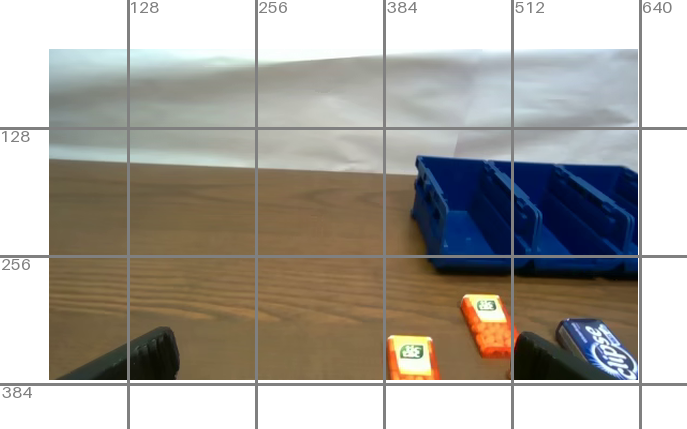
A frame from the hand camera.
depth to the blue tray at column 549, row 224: 481mm
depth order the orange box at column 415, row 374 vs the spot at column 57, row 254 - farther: the spot at column 57, row 254
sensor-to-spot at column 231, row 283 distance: 370mm
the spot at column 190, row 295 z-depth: 350mm
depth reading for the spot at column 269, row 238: 447mm
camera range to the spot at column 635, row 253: 435mm
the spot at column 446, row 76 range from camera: 556mm
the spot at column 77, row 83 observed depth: 563mm
